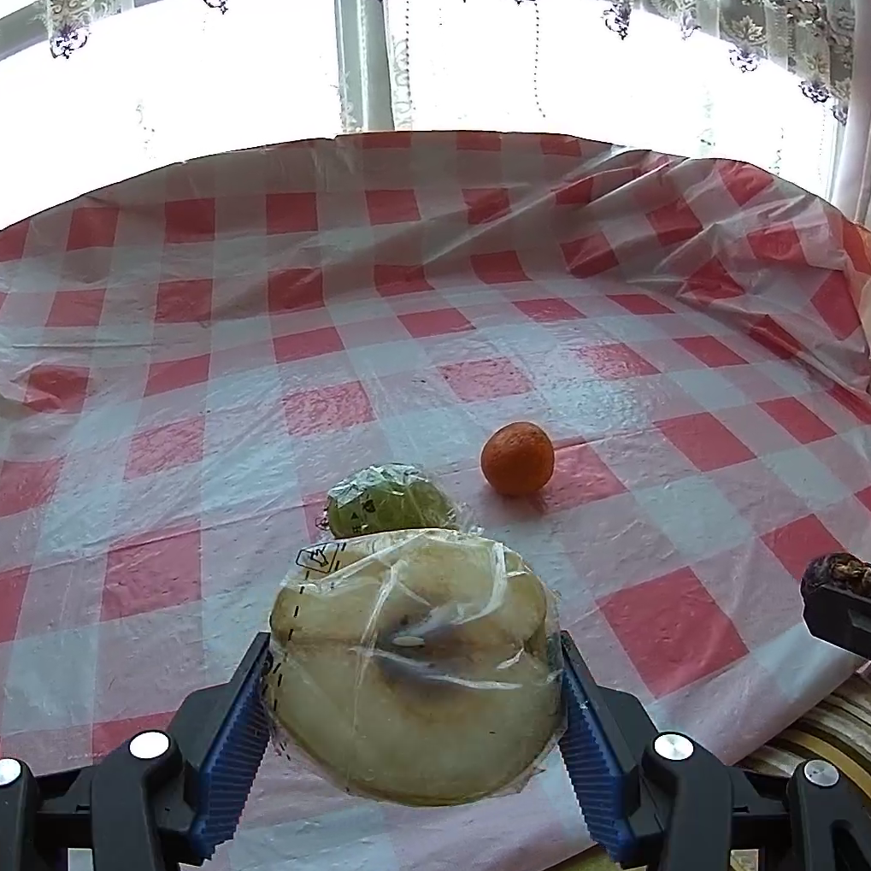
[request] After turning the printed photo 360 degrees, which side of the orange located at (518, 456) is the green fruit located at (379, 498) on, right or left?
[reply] Left
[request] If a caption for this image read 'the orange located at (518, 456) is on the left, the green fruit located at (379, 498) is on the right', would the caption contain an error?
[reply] Yes
